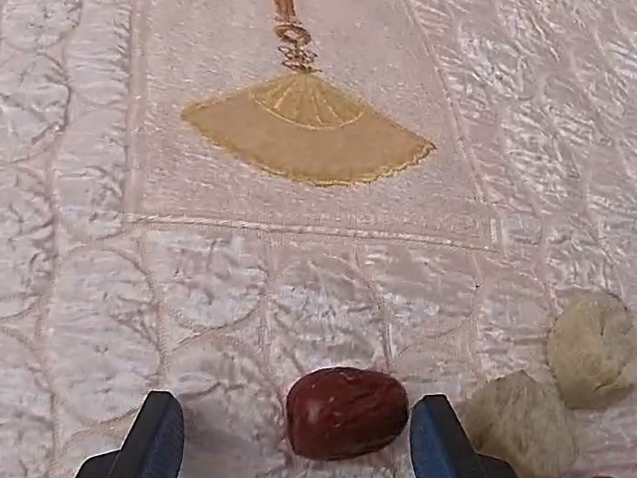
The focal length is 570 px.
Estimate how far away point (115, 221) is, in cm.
14.3
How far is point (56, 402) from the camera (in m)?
0.122
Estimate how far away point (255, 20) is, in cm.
18.4
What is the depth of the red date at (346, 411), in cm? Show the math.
Physical size ≈ 2.0 cm
Edge pixels: (346, 367), (346, 459)
Size in the image = 459 - 367 = 92 px
Distance = focal length · physical size / size in the image = 570 · 2.0 / 92 = 12.4 cm
